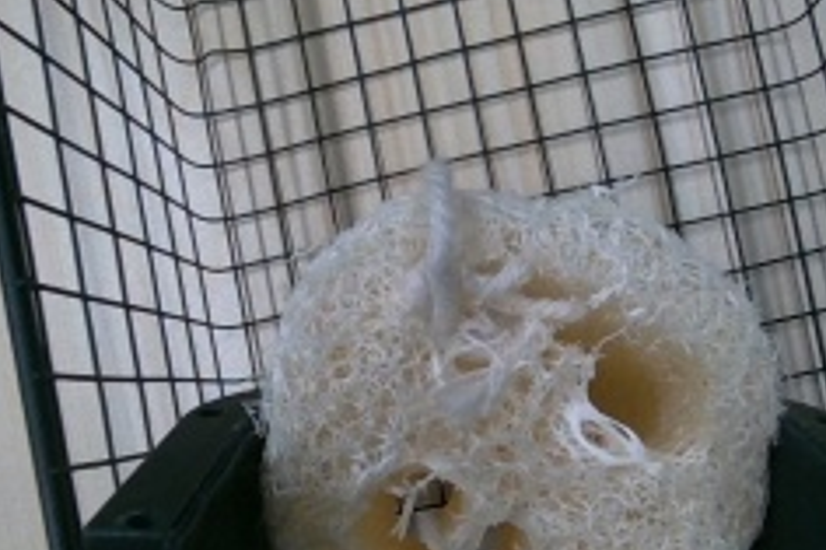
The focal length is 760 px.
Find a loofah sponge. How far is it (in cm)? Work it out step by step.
Position in the image: (523, 380)
Edges: (267, 413), (764, 495)
Size in pixels = √((764 − 267)² + (495 − 413)²) = 504 px
True size ≈ 5.1 cm
Depth = focal length × true size ÷ size in pixels = 760 × 5.1 ÷ 504 = 7.7 cm
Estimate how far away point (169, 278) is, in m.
0.186
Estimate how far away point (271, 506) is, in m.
0.077
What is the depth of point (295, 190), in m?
0.183
